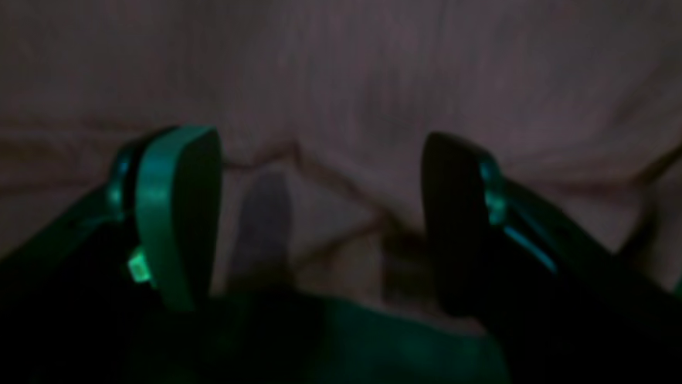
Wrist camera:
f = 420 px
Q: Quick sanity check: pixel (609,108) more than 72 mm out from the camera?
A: yes
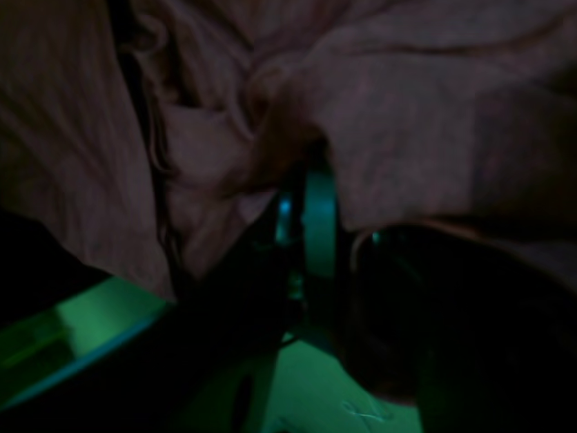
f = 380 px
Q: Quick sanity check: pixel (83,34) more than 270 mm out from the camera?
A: no
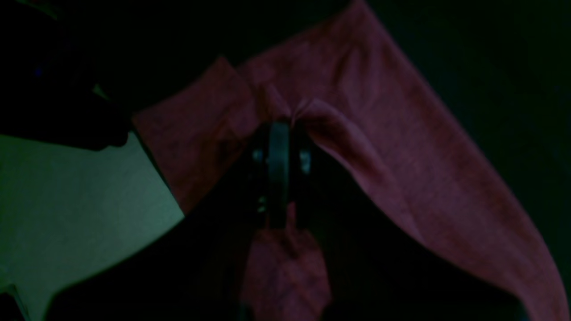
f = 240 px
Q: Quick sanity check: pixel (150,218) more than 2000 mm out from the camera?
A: no
